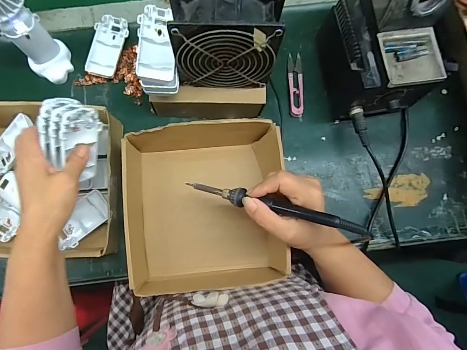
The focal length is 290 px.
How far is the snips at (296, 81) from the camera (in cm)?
44.7
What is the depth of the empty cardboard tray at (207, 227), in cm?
40.2
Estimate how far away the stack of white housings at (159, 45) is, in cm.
37.1
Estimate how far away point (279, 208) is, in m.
0.313
